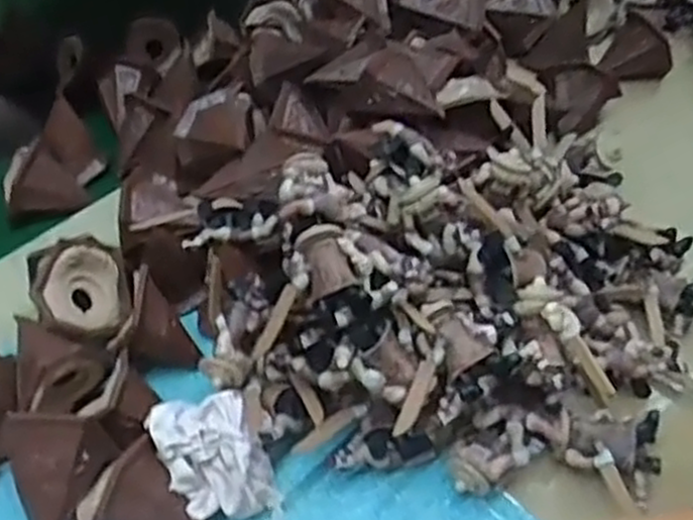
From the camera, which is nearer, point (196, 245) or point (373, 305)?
point (373, 305)

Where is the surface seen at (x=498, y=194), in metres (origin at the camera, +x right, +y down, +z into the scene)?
(0.097, -0.042, 0.522)

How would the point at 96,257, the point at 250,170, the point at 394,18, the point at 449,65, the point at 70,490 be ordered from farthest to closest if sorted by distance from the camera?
the point at 394,18 → the point at 449,65 → the point at 250,170 → the point at 96,257 → the point at 70,490

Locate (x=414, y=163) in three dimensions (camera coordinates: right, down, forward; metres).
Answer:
(0.044, -0.064, 0.530)

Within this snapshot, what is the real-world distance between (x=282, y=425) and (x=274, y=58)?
1.030ft

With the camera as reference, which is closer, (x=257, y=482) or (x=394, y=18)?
(x=257, y=482)

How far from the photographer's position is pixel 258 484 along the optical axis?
427mm

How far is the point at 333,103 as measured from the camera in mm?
628

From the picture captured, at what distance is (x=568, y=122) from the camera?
676 mm

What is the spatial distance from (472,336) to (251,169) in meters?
0.203

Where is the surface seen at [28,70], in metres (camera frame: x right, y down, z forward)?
(-0.312, -0.187, 0.760)

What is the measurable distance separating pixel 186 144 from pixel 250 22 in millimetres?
203

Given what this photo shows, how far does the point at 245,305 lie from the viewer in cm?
46.4

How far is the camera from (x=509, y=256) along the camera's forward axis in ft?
1.580

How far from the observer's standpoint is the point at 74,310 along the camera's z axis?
48.0 cm

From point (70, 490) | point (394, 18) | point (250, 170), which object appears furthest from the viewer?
point (394, 18)

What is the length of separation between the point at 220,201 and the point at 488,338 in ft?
0.689

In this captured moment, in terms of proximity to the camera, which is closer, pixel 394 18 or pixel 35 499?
pixel 35 499

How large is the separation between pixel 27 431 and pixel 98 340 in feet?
0.267

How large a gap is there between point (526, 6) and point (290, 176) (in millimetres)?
374

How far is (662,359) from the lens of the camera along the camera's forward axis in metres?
0.498

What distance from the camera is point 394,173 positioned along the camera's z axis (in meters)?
0.541

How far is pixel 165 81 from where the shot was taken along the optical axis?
68.1 cm
